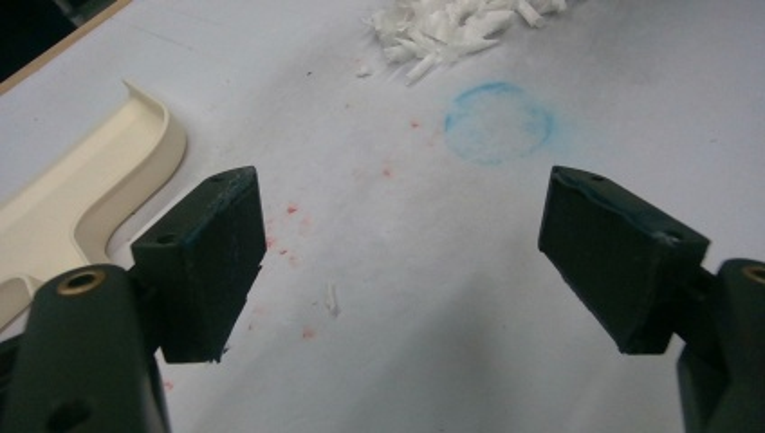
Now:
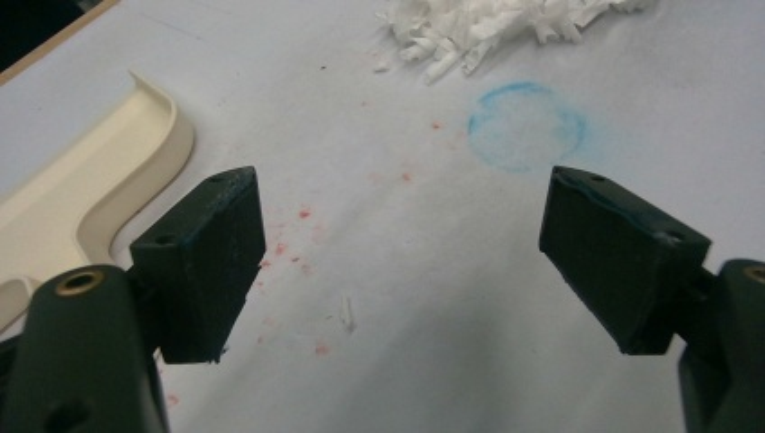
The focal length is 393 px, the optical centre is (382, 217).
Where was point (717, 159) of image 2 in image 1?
[670, 148]
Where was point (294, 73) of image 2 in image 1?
[282, 78]
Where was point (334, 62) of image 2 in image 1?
[319, 67]
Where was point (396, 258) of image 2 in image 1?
[377, 248]
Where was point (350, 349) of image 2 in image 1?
[335, 332]
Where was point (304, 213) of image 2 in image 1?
[291, 209]
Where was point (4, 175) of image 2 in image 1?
[2, 183]
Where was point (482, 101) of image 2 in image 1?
[458, 101]
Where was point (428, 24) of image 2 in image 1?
[412, 28]
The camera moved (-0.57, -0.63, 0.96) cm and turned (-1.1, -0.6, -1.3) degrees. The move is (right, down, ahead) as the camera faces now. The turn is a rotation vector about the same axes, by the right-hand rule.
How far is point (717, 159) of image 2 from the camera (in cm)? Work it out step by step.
In image 1: (670, 148)
Lens distortion: small
Without the rotation = (670, 148) rotated by (1.1, 0.6, 1.3) degrees = (679, 146)
Parallax in x = 679 - 717 = -38 px
Pixels from centre = 679 - 382 = 297 px
Depth = (focal length × move right - pixels from centre × move ahead) / parallax = (393 × (-0.57) - 297 × 0.96) / (-38) = (-224.01 - 285.12) / (-38) = -509.13 / (-38) = 13.4 cm
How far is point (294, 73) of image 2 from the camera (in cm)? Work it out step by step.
In image 1: (282, 78)
Lens distortion: small
Without the rotation = (282, 78) rotated by (1.1, 0.6, 1.3) degrees = (289, 68)
Parallax in x = 289 - 294 = -5 px, too small to triangulate
Estimated depth ≈ 22.5 cm
